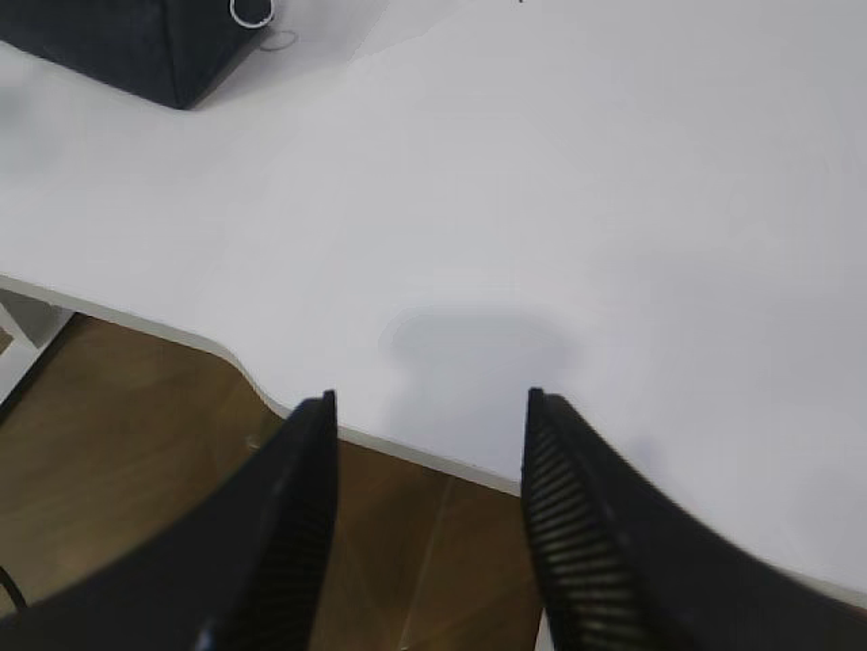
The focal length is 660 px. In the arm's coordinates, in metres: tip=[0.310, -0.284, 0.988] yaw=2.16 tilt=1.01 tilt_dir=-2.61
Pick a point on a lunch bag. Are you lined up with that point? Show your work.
Lunch bag: at (137, 48)
Where the gripper would land if lowered vertically: (382, 611)
Error right in the image: about -0.170 m
Error up in the image: about 0.335 m
Image right, in the arm's axes = (cos(yaw), sin(yaw)) = (cos(2.16), sin(2.16)) = (-0.556, 0.831)
Image up, in the arm's axes = (-sin(yaw), cos(yaw)) = (-0.831, -0.556)
Move = error right * image right + error up * image up = -0.170 * (-0.556, 0.831) + 0.335 * (-0.831, -0.556) = (-0.184, -0.328) m
Target = tip + move = (0.310, -0.284) + (-0.184, -0.328) = (0.126, -0.612) m
Distance to move = sqrt((-0.184)^2 + (-0.328)^2) = 0.376 m
Lined up (within 0.02 m)? 0.376 >= 0.02, so no
